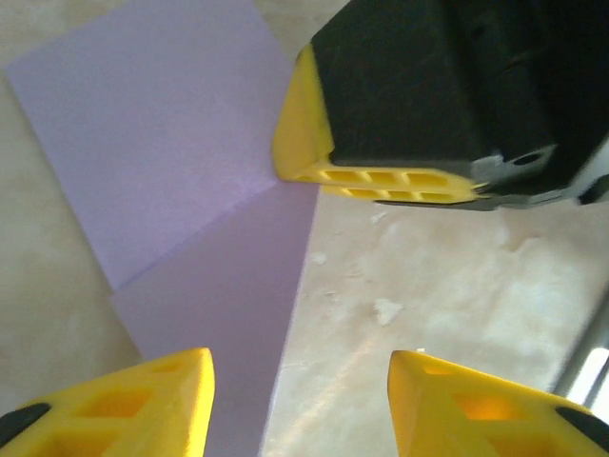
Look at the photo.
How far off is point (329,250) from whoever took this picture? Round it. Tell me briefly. Point (329,250) has a depth from the camera of 18 centimeters.
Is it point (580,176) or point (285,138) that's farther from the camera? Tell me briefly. Of point (580,176) and point (285,138), the more distant from the viewpoint is point (285,138).
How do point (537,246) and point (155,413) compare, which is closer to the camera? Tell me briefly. The nearer to the camera, of point (537,246) and point (155,413), is point (155,413).
